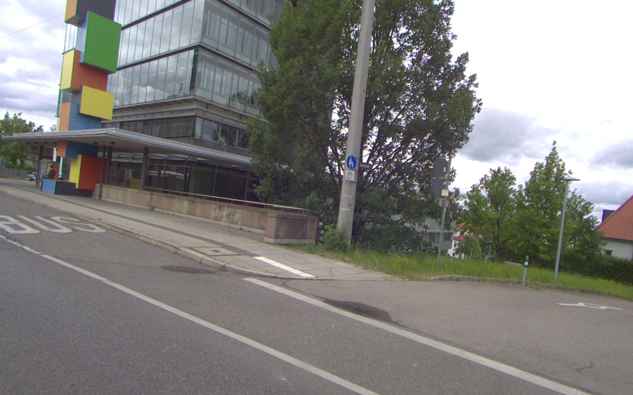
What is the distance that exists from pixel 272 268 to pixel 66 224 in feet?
25.4

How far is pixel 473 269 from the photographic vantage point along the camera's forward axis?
35.7ft

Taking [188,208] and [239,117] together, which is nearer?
[188,208]

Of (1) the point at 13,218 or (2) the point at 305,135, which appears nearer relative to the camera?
(1) the point at 13,218

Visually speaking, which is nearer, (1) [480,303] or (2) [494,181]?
(1) [480,303]

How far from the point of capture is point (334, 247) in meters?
11.0

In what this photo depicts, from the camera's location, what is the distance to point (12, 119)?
183 ft

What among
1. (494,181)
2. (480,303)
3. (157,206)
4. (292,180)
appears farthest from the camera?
(494,181)

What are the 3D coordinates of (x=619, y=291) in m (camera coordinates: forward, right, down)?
(16.58, 14.02, 4.20)

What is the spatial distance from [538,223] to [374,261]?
16.7 meters

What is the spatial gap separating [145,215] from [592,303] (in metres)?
16.5

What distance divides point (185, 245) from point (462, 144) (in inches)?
465

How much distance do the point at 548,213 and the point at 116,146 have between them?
1031 inches

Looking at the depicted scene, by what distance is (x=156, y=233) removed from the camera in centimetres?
1075

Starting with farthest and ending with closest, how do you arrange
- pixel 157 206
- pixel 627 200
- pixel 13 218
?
pixel 627 200
pixel 157 206
pixel 13 218

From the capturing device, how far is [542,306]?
8063 mm

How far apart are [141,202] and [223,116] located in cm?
887

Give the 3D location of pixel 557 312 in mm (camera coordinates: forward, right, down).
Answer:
(7709, 5153, 2371)

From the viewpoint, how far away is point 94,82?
80.8 feet

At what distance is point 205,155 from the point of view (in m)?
21.6

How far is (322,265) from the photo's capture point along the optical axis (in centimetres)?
921

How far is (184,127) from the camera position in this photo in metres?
25.7

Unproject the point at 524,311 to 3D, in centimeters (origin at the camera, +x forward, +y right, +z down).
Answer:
(734, 420, 222)
